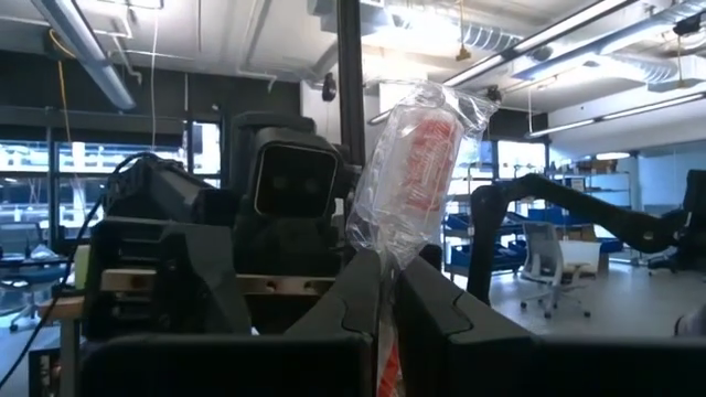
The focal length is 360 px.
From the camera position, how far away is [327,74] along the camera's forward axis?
165.16 inches

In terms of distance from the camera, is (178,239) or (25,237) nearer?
(178,239)

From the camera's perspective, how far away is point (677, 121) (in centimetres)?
456.2

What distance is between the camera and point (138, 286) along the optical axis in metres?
0.176

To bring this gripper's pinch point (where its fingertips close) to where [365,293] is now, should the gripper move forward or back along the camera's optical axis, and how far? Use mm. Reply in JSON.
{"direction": "back", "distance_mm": 37}

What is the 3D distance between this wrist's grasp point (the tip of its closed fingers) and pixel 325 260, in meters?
0.112

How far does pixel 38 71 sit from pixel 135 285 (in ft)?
16.147

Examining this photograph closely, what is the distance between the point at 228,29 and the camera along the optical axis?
3.612 m

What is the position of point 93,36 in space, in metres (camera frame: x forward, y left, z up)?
(2.351, 1.744, 1.098)

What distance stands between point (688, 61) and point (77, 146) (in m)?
6.713

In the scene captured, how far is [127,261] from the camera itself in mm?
180

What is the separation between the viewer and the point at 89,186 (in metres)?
3.715

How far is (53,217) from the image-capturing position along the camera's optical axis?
3.567 meters

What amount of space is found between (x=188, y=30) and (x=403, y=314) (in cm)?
426.1

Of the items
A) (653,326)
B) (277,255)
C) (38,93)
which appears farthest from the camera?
(38,93)

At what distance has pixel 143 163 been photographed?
1.464 ft

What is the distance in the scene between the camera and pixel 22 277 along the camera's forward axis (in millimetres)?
3271

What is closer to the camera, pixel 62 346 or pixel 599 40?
pixel 62 346

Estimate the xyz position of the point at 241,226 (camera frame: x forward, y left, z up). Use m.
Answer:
(0.214, 0.068, -0.015)

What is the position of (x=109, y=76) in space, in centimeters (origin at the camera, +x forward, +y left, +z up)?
(291.3, 202.4, 103.2)

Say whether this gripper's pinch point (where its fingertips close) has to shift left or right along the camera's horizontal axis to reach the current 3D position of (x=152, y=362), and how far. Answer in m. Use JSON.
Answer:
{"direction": "left", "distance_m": 0.029}

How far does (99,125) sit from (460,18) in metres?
3.799

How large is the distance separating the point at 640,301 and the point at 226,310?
501.0 cm

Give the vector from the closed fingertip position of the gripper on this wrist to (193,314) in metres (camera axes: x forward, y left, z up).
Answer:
(0.059, 0.087, -0.035)

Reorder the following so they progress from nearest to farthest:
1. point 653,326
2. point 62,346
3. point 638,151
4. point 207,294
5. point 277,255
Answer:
point 207,294, point 277,255, point 62,346, point 653,326, point 638,151

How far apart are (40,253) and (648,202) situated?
712.2 centimetres

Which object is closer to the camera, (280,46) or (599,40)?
(599,40)
